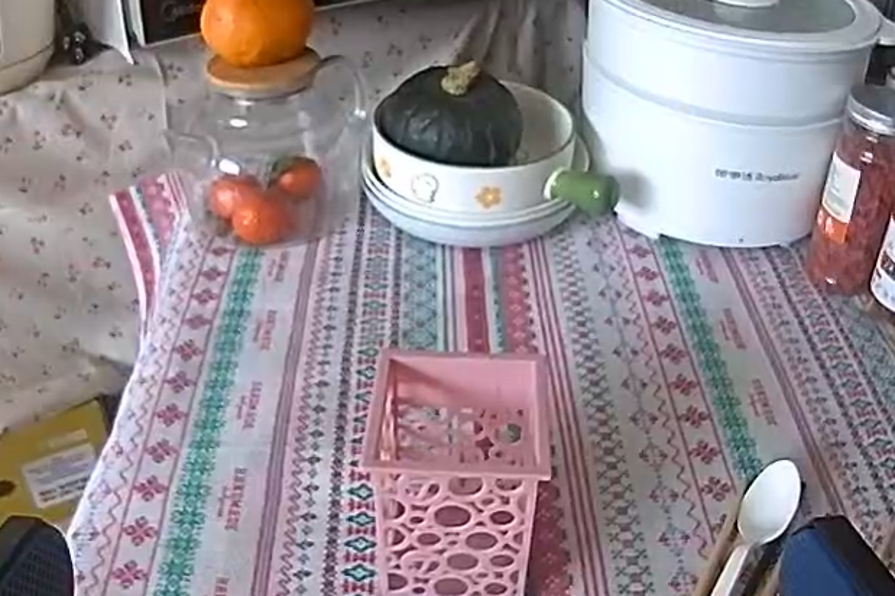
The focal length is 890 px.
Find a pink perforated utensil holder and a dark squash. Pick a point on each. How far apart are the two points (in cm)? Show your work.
Pink perforated utensil holder: pixel (454, 515), depth ≈ 37.9 cm
Dark squash: pixel (454, 117), depth ≈ 62.8 cm
Offset across the image ≈ 21.7 cm
Depth offset = 62.8 − 37.9 = 24.9 cm
Straight-line distance = √(offset across the image² + depth offset²) = √(21.7² + 24.9²) = 33.0 cm
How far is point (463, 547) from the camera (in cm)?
38.7
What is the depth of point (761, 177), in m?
0.608
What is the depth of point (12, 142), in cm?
69.5
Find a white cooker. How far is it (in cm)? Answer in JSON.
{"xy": [719, 84], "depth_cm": 57.3}
